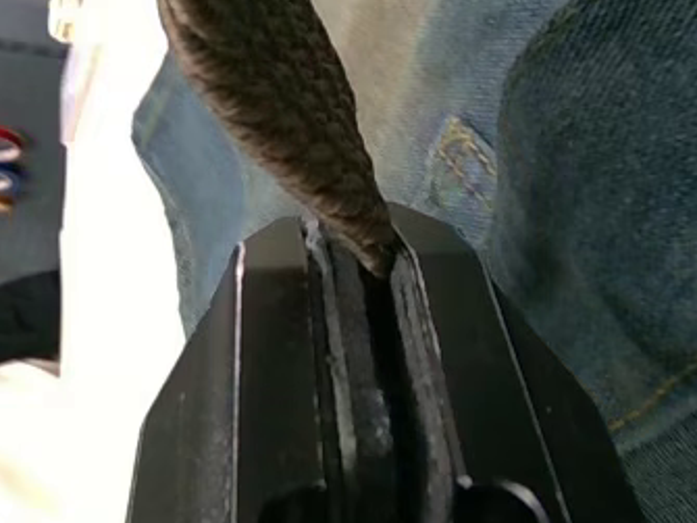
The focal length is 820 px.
What's the z-distance of pixel (315,42) from the camera?
A) 6.7 cm
B) 19.1 cm
C) 11.3 cm
D) 4.0 cm
Answer: A
Depth to pixel (302,178), please.
A) 6.9 cm
B) 14.2 cm
C) 3.4 cm
Answer: A
Out of pixel (539,428) and pixel (629,442), which is closer in?
A) pixel (539,428)
B) pixel (629,442)
Answer: A
Where along the depth axis is pixel (614,365), counting from the camera?
A) 30.8 cm
B) 17.7 cm
C) 10.1 cm
Answer: C
If you measured straight from pixel (302,178) to pixel (666,299) with a ruler, what would you get?
A) 4.8 cm
B) 10.4 cm
C) 3.2 cm
D) 7.0 cm
Answer: A
Find the depth of pixel (658,334).
A) 9.5 cm
B) 15.0 cm
Answer: A
